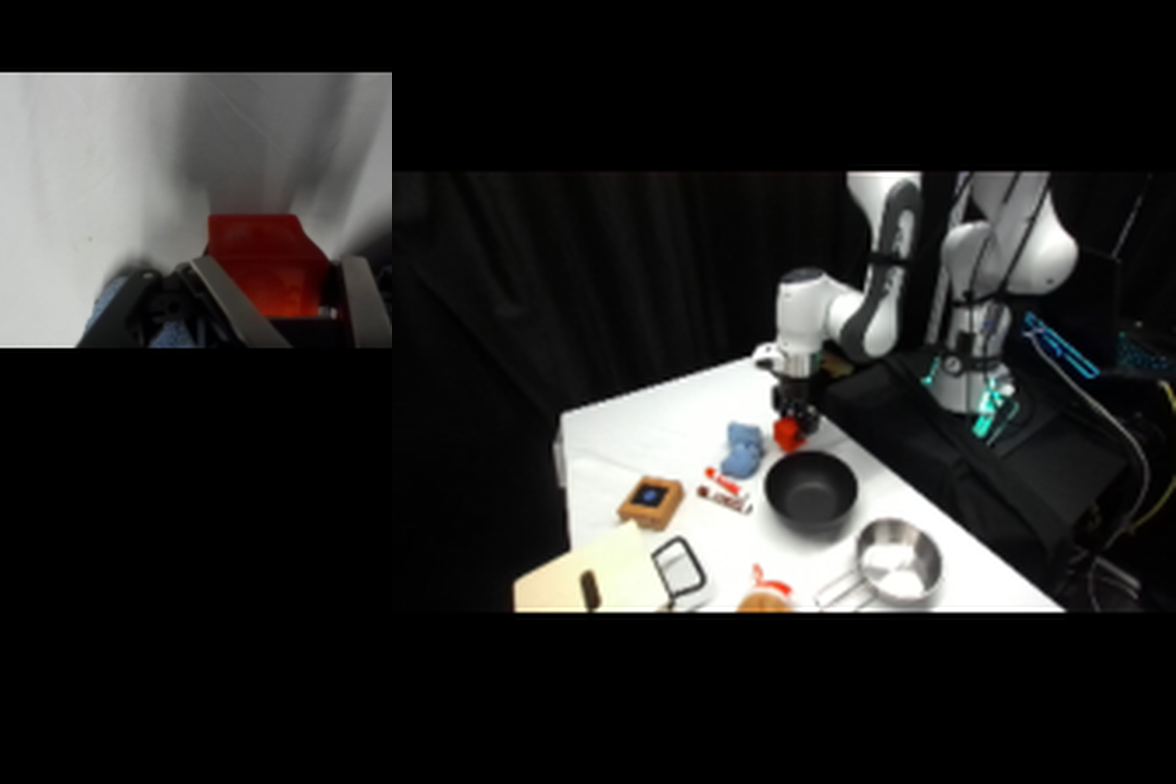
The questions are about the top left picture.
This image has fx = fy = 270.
Now determine: the red cube at <266, 263> or pixel <121, 207>, which is farther from the camera?
Answer:
Pixel <121, 207>.
Along the viewing direction, how far away is pixel <202, 268> in cm?
Answer:
10.1 centimeters.
Order pixel <184, 298> and pixel <40, 241> by distance to the camera: which is closest?
Answer:
Pixel <184, 298>.
Give me the range from the camera to pixel <266, 169>. In cm, please.
Answer:
18.0 centimeters.
